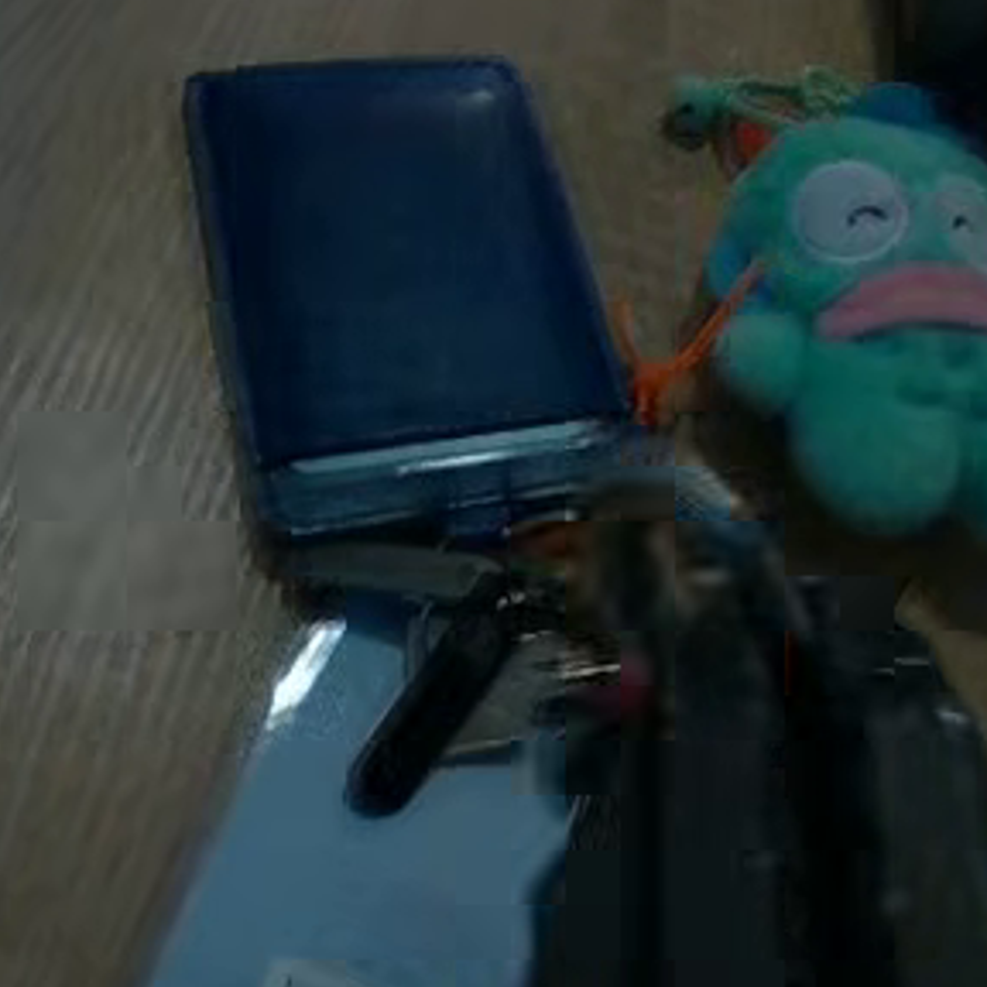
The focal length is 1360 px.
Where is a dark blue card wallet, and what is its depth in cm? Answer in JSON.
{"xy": [402, 296], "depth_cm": 24.8}
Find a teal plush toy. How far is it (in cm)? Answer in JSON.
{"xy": [896, 330], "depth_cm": 26.0}
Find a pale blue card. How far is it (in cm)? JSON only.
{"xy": [375, 896], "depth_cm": 21.2}
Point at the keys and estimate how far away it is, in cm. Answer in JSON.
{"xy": [481, 642], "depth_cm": 22.6}
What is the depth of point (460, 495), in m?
0.235
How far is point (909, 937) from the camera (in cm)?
7.1
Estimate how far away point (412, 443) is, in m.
0.236
